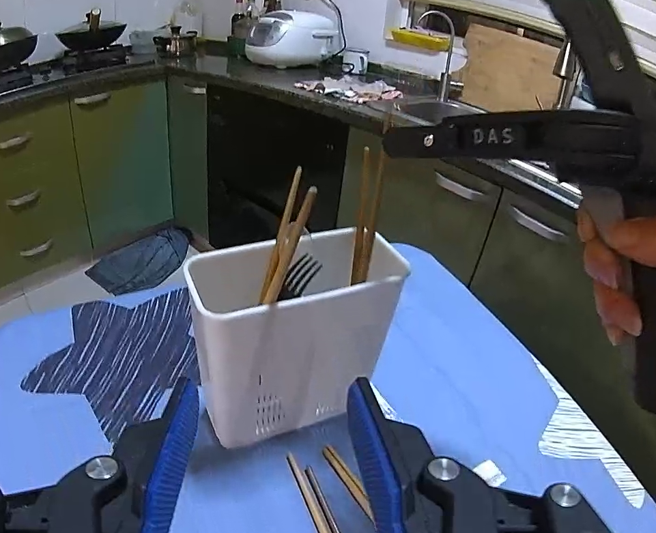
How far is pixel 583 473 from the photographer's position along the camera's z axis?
0.328 meters

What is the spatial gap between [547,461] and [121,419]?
1.331 ft

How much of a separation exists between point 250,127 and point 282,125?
147 millimetres

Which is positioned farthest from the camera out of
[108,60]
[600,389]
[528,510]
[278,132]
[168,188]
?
[168,188]

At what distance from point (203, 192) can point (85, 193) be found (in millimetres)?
469

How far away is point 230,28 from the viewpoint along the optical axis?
1.746 metres

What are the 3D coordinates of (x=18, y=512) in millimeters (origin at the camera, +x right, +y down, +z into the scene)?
(-61, 50, 57)

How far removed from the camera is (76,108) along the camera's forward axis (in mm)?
1212

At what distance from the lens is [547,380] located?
42.7 centimetres

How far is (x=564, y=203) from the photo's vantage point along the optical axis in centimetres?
69.8

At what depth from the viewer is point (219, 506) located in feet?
0.901

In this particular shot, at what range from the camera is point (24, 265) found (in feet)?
4.352

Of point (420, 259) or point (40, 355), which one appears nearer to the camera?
point (40, 355)

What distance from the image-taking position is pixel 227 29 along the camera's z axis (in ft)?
5.777

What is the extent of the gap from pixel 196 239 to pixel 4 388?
1500 millimetres

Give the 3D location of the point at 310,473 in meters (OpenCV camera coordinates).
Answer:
(-0.010, 0.166, 0.309)

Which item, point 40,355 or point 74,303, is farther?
point 74,303

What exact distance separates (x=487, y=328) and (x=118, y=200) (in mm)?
1527

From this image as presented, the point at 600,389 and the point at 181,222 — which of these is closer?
the point at 600,389

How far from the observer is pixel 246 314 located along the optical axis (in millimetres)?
228

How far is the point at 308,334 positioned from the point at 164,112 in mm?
1540

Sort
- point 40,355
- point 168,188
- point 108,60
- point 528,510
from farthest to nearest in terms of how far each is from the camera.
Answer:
point 168,188, point 108,60, point 40,355, point 528,510

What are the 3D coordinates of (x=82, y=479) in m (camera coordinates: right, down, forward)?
(-0.048, 0.042, 0.065)
